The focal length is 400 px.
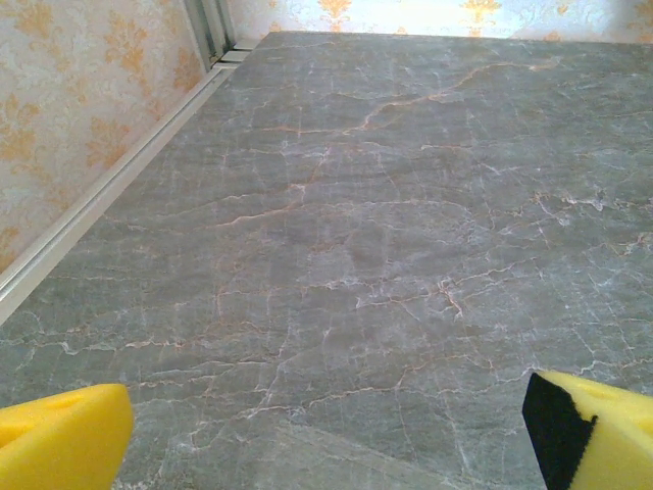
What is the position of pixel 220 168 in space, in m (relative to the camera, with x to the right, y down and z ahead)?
(-0.071, -0.054, 0.284)

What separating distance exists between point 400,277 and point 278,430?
9.4 centimetres

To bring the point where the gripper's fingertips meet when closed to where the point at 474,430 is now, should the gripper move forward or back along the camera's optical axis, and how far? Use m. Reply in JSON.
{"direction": "forward", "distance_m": 0.063}

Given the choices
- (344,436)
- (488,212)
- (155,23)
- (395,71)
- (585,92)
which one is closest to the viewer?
(344,436)

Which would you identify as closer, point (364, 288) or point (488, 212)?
point (364, 288)

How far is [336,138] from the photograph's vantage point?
294 millimetres

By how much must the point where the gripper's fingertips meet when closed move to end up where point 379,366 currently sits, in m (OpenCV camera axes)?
(0.024, 0.019, 0.084)

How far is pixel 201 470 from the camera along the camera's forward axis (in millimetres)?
157

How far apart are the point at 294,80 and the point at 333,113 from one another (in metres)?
0.071

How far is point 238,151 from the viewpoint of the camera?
296 millimetres

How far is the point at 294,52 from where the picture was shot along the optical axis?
397 mm

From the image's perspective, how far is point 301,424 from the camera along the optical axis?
0.540 feet

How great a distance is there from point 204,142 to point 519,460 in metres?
0.279

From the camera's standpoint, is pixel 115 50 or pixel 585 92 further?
pixel 115 50

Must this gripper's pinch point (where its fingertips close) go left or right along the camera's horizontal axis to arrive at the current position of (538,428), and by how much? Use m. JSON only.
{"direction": "right", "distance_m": 0.047}

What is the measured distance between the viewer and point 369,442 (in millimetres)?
157

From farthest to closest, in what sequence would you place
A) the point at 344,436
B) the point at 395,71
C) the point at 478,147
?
the point at 395,71 → the point at 478,147 → the point at 344,436

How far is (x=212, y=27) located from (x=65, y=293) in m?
0.356

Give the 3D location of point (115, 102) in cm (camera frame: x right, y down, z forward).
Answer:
(-19.1, -13.3, 37.0)

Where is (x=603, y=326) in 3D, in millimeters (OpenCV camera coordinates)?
(127, 36, 179)

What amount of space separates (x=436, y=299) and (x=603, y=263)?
88 millimetres

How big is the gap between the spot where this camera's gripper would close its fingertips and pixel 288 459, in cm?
8.1

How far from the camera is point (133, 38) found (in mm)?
374

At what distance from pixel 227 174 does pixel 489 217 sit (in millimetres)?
173

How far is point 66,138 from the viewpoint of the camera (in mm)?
330

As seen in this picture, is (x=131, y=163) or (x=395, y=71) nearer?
(x=131, y=163)

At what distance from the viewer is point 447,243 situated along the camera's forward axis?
0.219 metres
